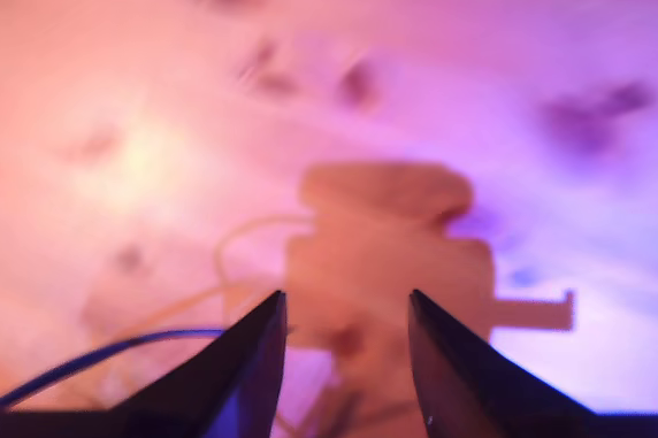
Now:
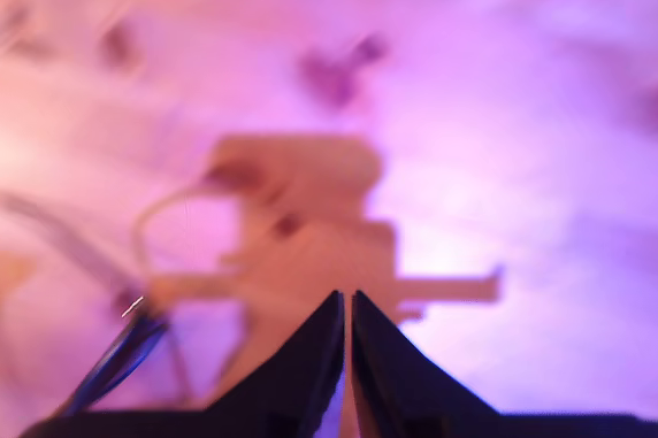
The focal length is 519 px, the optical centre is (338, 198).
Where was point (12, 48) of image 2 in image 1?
[257, 84]
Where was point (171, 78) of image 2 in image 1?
[407, 118]
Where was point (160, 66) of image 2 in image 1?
[396, 106]
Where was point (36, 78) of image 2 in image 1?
[277, 112]
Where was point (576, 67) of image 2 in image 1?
out of view
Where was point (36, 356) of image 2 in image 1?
hidden
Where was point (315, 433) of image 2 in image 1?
on the gripper
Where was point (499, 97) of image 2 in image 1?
out of view
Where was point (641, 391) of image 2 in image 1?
out of view
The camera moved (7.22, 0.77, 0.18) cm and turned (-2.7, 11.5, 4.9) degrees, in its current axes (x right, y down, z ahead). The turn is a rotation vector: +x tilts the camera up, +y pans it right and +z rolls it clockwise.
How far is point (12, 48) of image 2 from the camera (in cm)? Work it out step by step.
In image 1: (257, 84)
Lens distortion: small
With the camera's turn undone = (257, 84) rotated by (2.7, -11.5, -4.9) degrees = (132, 63)
Shift in x = 132 - 12 = 120 px
Pixels from centre = 132 - 338 = -206 px
Depth = (focal length * move right - pixels from centre * move ahead) / shift = (519 * 7.22 - (-206) * 0.18) / 120 = (3747.18 - (-37.08)) / 120 = 3784.26 / 120 = 31.5 cm
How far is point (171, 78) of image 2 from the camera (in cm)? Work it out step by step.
In image 1: (407, 118)
Lens distortion: small
With the camera's turn undone = (407, 118) rotated by (2.7, -11.5, -4.9) degrees = (294, 92)
Shift in x = 294 - 171 = 123 px
Pixels from centre = 294 - 338 = -44 px
Depth = (focal length * move right - pixels from centre * move ahead) / shift = (519 * 7.22 - (-44) * 0.18) / 123 = (3747.18 - (-7.92)) / 123 = 3755.1 / 123 = 30.5 cm
